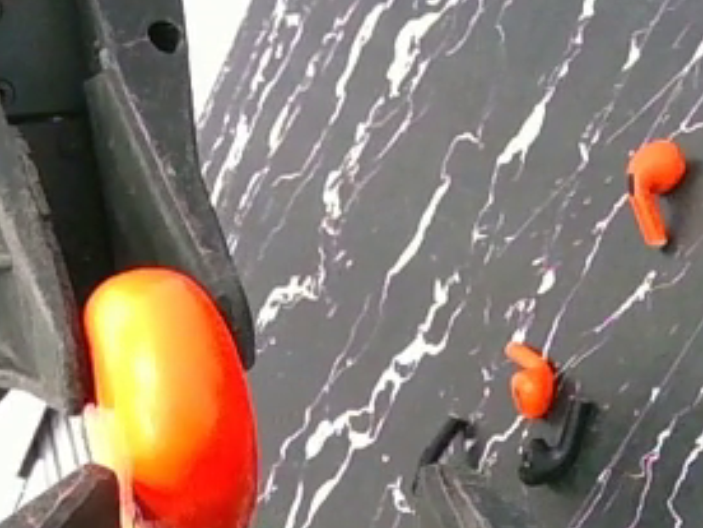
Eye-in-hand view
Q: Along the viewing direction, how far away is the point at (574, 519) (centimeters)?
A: 30.5 centimeters, roughly.
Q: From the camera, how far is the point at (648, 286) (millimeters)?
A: That's 313 millimeters.
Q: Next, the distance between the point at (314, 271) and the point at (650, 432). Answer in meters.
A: Estimated: 0.244 meters.
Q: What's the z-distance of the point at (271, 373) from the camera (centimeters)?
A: That's 51.1 centimeters.
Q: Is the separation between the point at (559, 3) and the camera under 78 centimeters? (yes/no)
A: yes
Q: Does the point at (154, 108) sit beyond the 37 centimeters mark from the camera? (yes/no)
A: no
